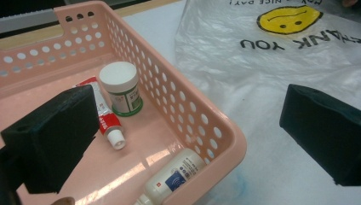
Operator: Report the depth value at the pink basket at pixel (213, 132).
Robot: 5.6 inches
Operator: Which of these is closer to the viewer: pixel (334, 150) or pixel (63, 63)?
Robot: pixel (334, 150)
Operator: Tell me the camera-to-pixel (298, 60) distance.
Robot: 12.2 inches
